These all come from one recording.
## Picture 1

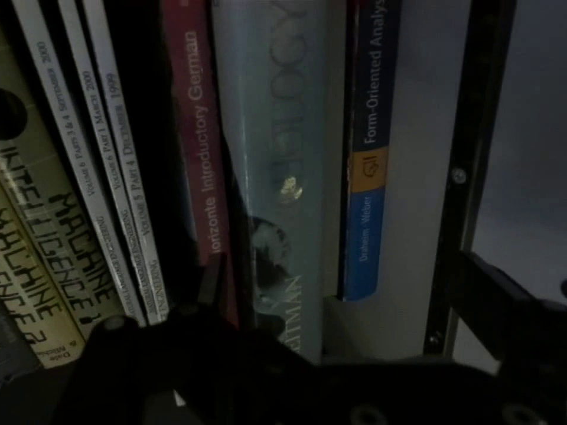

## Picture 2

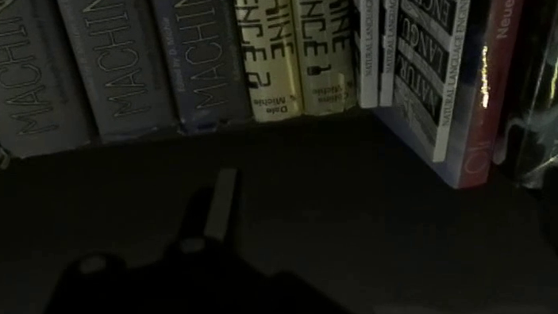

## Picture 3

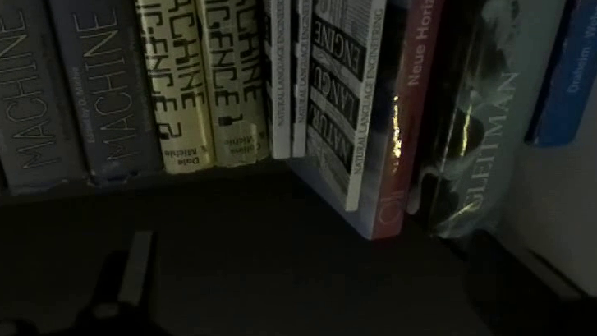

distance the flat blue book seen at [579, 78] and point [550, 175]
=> 0.058 meters.
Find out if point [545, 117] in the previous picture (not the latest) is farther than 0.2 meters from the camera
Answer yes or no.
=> Yes.
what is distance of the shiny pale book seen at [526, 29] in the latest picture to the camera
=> 0.244 meters.
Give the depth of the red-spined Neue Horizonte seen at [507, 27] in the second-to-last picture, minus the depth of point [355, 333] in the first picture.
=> -0.067 meters.
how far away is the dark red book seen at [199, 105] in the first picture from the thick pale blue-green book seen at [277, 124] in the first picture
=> 0.034 meters.
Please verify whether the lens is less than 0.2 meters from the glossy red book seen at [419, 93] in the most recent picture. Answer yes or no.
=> No.
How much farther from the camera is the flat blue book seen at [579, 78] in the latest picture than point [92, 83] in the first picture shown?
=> 0.138 meters.
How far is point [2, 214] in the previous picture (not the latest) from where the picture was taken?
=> 0.400 meters.
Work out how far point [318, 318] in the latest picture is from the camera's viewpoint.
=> 0.352 meters.
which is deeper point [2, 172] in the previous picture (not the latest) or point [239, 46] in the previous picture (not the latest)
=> Point [2, 172] in the previous picture (not the latest).
